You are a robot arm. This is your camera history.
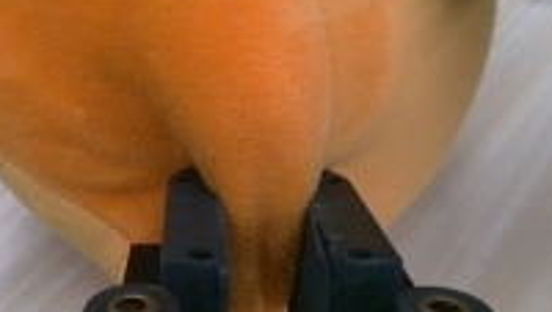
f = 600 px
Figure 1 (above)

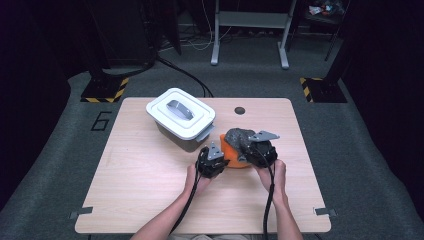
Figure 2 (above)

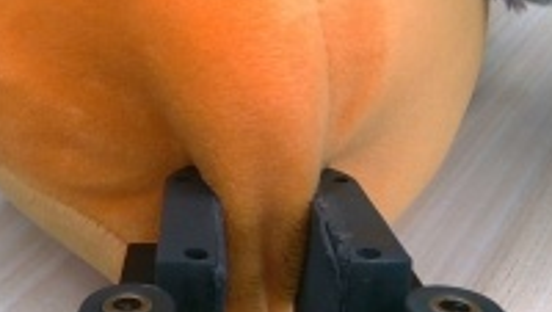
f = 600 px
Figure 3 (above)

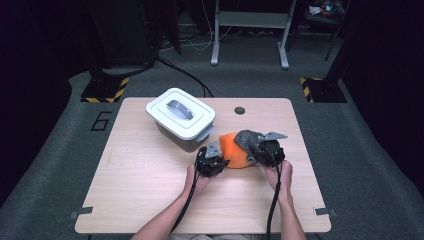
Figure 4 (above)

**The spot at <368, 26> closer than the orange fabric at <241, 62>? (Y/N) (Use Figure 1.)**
N

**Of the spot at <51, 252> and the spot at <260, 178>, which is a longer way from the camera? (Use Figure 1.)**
The spot at <51, 252>

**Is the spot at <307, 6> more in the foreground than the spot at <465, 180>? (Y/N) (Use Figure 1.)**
Y

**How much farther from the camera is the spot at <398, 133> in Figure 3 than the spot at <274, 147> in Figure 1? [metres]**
0.026 metres

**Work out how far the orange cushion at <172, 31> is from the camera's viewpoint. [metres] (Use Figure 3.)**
About 0.078 metres

